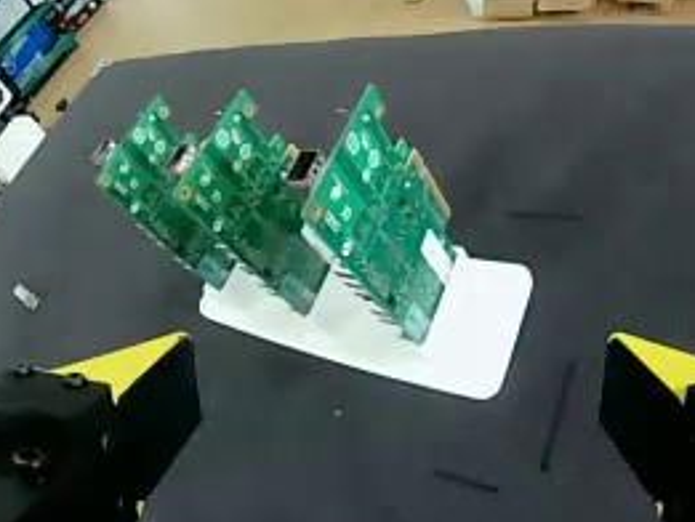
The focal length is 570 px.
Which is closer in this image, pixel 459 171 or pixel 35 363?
pixel 459 171

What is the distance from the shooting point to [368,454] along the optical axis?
295 millimetres

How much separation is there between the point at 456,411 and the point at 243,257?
13.3 cm

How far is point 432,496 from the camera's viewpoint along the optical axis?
266 mm

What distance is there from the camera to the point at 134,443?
3.38 inches

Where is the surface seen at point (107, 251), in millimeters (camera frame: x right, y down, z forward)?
(-234, -1, 516)

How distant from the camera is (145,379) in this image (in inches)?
3.68

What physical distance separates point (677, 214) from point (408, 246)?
155mm

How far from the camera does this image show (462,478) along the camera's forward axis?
0.866ft

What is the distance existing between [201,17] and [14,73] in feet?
5.405

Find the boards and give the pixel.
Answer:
(283,206)

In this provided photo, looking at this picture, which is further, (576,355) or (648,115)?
(648,115)

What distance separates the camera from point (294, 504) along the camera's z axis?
0.298 metres

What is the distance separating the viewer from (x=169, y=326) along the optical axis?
0.422 m

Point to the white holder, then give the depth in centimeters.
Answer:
[477, 328], 29.6 centimeters

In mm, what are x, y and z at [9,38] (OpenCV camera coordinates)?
(-2414, -1379, 3183)

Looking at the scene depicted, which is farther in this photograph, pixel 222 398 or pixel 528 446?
pixel 222 398

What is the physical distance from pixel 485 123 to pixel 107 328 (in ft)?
1.158

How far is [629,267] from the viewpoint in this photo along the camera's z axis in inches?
10.79
